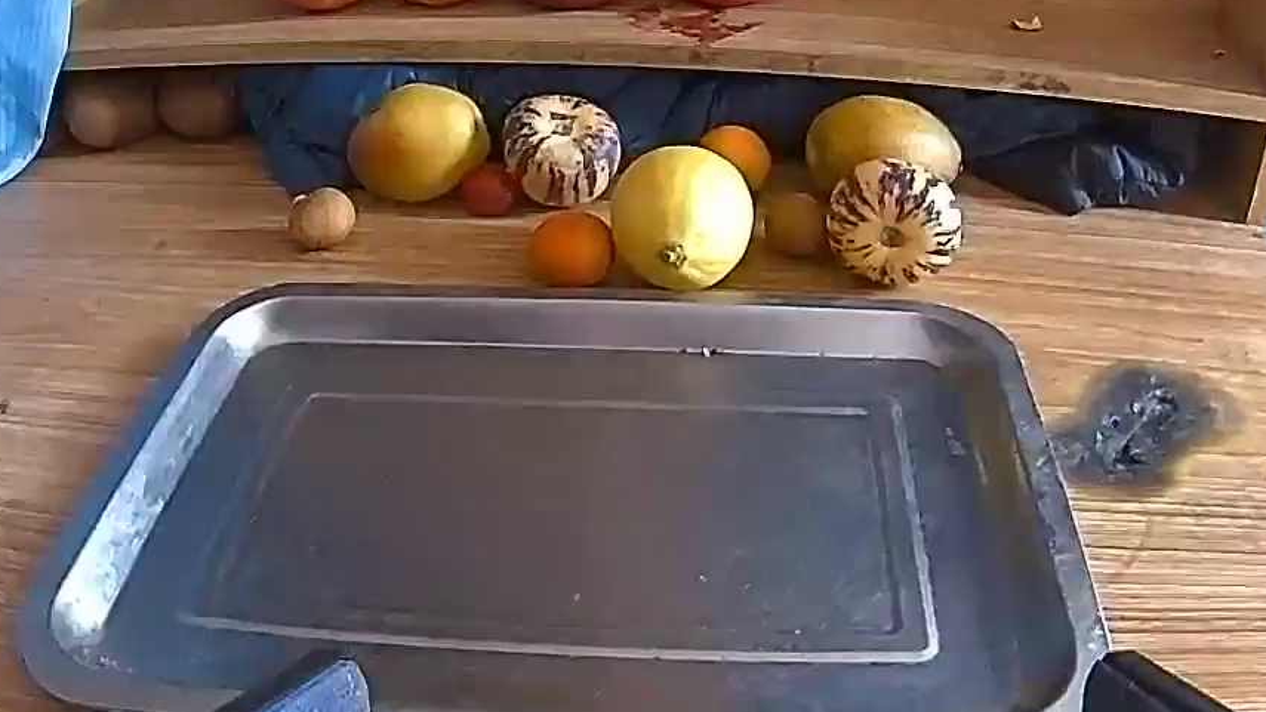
Q: To shift a zoomed-in viewing window from the lemon over to the small brown round fruit near (x=325, y=219), would the window move right or left?
A: left
Q: To check whether a tray fits between them, you run a ruler from the lemon toward the small brown round fruit near (x=325, y=219). Which way in the picture does it point, right or left?
A: left
